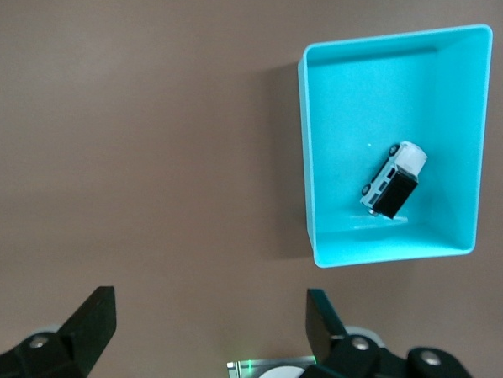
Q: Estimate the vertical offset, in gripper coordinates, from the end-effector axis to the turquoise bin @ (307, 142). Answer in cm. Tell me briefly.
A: It's 7.4 centimeters up.
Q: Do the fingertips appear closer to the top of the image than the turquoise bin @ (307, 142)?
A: No.
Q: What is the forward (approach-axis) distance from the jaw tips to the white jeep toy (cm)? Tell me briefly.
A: Approx. 34.7 centimeters.
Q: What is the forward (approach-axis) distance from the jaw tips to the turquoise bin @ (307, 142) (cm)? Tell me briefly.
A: Approx. 30.9 centimeters.
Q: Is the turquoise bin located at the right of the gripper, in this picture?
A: Yes
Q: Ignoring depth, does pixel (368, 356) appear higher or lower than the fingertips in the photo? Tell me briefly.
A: Pixel (368, 356) is lower in the photo.
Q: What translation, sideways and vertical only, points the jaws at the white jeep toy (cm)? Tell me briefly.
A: 26.4 centimeters right and 1.3 centimeters up, then it's aligned.
